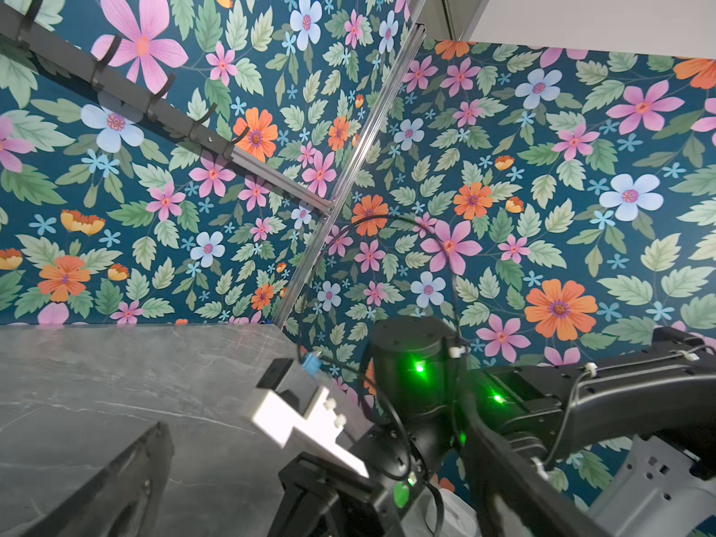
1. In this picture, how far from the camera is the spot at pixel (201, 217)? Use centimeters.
63.2 centimeters
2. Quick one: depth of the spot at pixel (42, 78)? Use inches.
14.0 inches
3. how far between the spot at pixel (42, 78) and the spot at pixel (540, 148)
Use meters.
0.924 meters
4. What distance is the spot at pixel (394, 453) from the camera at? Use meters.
0.234 meters
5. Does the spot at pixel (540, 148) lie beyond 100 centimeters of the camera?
no
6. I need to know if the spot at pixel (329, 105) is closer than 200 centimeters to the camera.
yes
